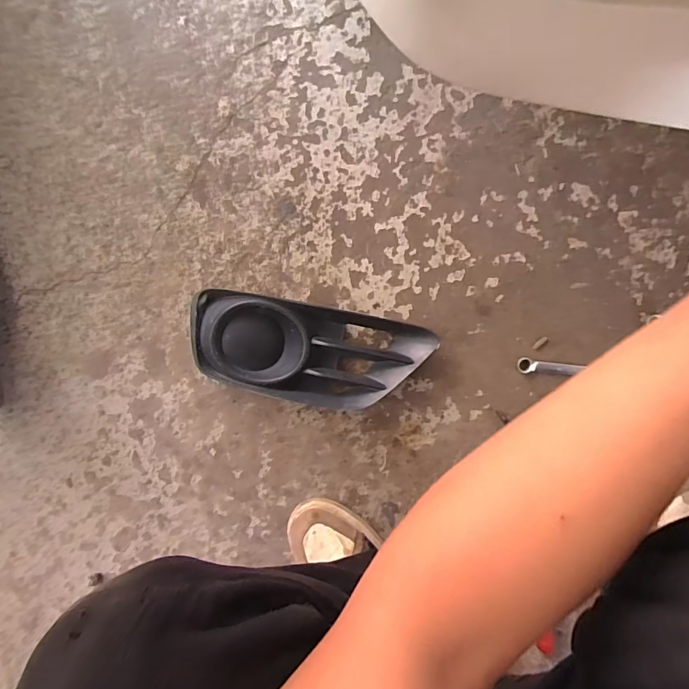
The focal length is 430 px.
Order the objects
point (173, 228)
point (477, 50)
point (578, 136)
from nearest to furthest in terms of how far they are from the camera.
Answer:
point (477, 50) < point (578, 136) < point (173, 228)

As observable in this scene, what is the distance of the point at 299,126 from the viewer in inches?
20.89

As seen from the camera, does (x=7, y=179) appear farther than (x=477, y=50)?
Yes

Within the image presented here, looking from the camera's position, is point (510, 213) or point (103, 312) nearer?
point (510, 213)

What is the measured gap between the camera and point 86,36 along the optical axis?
0.561m

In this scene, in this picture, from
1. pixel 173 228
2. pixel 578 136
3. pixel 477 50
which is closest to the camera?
pixel 477 50

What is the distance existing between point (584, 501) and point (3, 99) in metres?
0.798

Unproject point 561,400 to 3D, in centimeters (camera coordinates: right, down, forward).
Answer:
(10.2, 2.6, 20.3)

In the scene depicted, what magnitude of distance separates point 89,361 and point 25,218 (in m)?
0.209

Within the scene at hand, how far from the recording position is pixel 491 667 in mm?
184

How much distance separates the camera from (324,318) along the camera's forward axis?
52.4cm

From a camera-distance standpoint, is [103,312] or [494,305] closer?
[494,305]

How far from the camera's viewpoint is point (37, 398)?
604 millimetres

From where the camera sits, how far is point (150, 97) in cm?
55.6

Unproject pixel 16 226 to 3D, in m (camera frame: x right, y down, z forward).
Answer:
(-0.450, -0.163, 0.591)

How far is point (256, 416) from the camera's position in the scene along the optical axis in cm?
56.8

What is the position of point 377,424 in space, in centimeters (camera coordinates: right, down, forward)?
(4.2, 10.2, 54.6)

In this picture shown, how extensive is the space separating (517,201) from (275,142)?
300mm

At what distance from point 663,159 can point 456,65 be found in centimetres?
34.2

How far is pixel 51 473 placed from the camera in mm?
609

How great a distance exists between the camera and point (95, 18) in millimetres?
559

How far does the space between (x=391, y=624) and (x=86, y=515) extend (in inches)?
23.47

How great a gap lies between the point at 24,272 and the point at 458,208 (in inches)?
23.02
